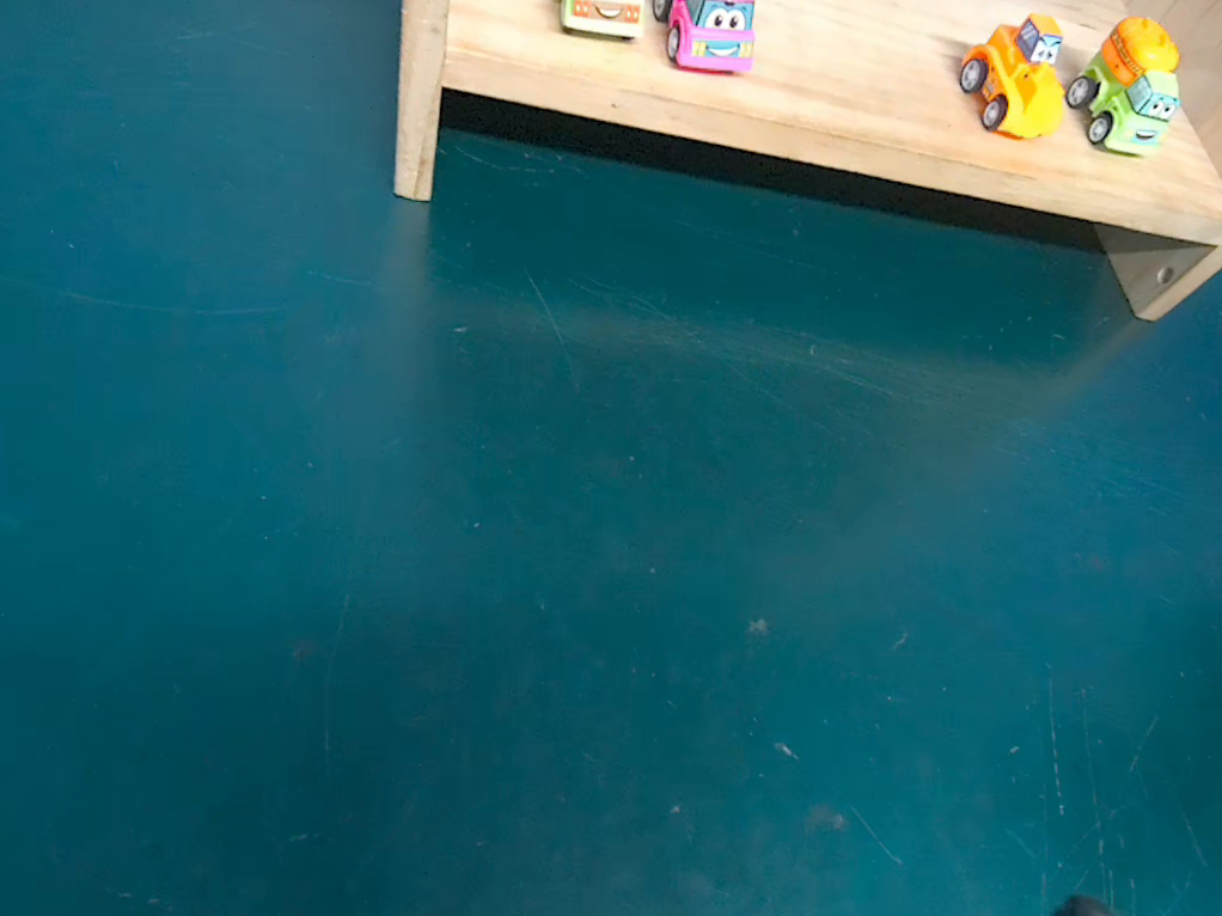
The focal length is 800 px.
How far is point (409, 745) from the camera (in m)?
0.226
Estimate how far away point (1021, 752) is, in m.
0.285
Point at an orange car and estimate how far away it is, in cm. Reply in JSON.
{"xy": [1012, 65], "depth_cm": 33.5}
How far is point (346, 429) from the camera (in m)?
0.263
